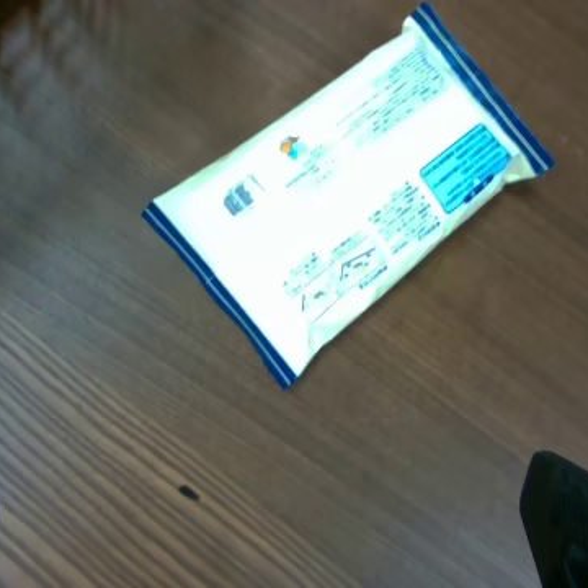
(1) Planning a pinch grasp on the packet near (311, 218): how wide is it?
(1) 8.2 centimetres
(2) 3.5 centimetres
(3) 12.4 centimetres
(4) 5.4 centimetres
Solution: (3)
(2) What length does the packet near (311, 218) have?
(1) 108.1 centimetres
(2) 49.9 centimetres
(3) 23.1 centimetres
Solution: (3)
